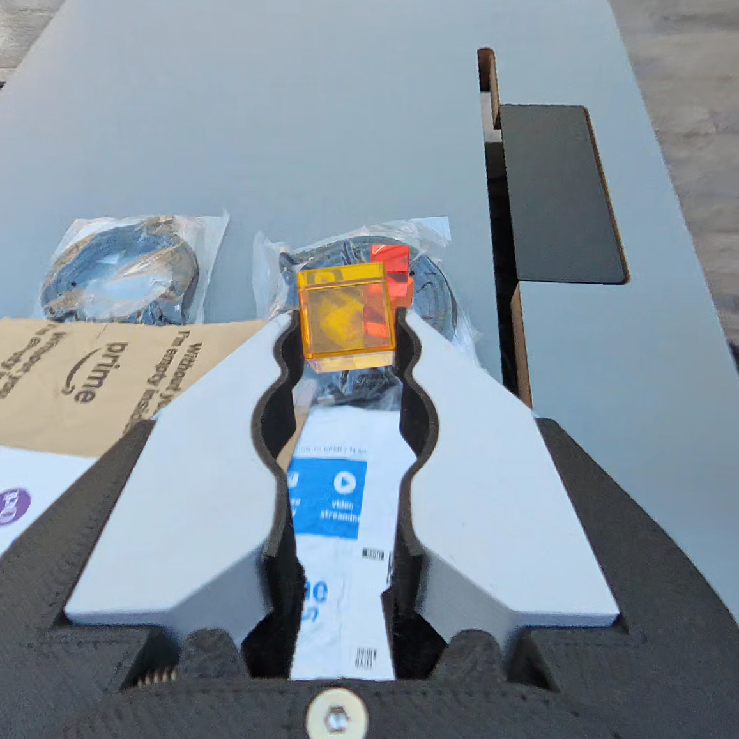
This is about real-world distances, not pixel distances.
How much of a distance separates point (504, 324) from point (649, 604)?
0.407 meters

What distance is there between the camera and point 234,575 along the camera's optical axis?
0.068 metres

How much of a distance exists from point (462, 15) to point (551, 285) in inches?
18.17

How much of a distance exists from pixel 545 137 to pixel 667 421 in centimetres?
33.2

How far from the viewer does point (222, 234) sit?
0.477 meters

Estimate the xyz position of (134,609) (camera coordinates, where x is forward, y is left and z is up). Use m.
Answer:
(0.063, 0.029, -0.030)

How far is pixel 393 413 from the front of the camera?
355mm

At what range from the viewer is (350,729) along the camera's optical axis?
52 millimetres

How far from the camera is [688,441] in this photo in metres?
0.375

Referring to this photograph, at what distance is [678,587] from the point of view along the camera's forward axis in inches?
2.66

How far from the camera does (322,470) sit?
0.331m

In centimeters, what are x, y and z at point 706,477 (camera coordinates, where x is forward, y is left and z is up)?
(36.1, -23.0, -7.3)

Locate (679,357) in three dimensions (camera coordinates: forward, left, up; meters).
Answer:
(0.411, -0.242, 0.010)

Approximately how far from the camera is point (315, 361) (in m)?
0.137

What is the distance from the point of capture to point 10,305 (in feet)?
1.448
